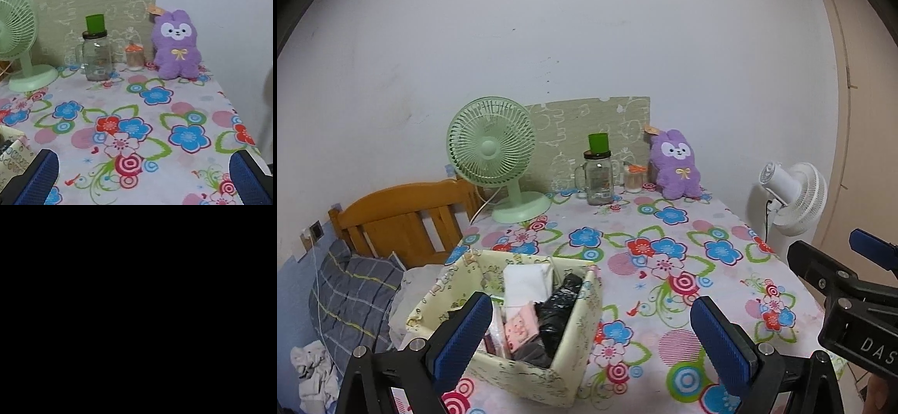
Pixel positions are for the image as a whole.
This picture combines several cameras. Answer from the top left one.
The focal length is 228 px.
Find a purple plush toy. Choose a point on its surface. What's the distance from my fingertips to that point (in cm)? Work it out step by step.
Where the fingertips would meet: at (145, 152), depth ~ 12.9 cm
Purple plush toy: at (177, 47), depth ~ 62.8 cm
Ahead = object depth - fingertip depth = 62.8 - 12.9 = 49.9 cm
Right of the fingertips ~ 9.4 cm
Down from the fingertips ~ -15.4 cm
Straight-line distance = sqrt(ahead**2 + right**2 + down**2) = sqrt(49.9**2 + 9.4**2 + (-15.4)**2) = 53.1 cm
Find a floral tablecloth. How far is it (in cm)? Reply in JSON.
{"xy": [145, 102], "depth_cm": 53.8}
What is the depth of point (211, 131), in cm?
43.1
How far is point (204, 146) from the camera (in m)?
0.395
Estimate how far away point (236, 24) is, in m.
0.722
